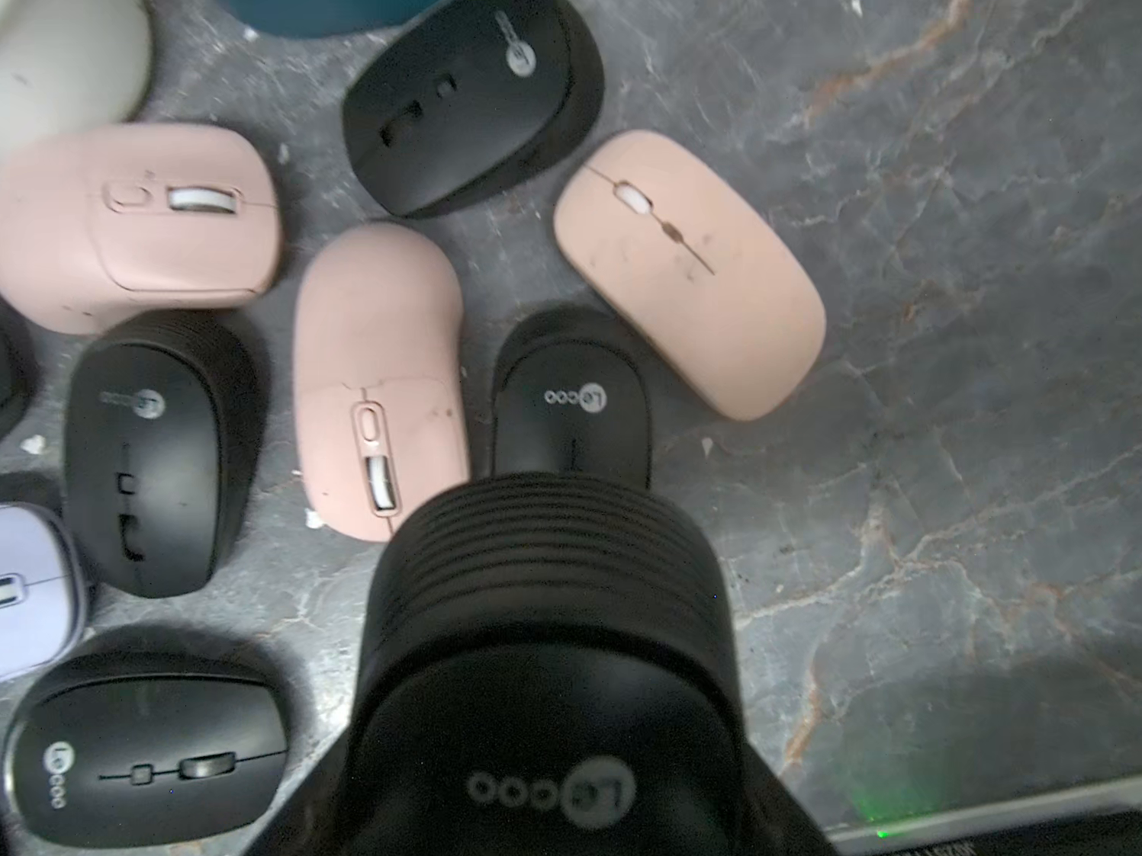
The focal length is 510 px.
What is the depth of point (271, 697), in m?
0.191
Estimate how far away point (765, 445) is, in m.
0.207
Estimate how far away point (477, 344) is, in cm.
20.4
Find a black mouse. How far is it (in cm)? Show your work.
Location: (472, 107)
Edge pixels: (349, 158), (591, 37)
Size in pixels = sqrt((591 - 349)^2 + (158 - 37)^2) = 271 px
Real size ≈ 9.5 cm
Depth = focal length * real size / size in pixels = 510 * 9.5 / 271 = 17.9 cm
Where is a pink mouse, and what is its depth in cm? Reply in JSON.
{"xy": [121, 218], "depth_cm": 16.6}
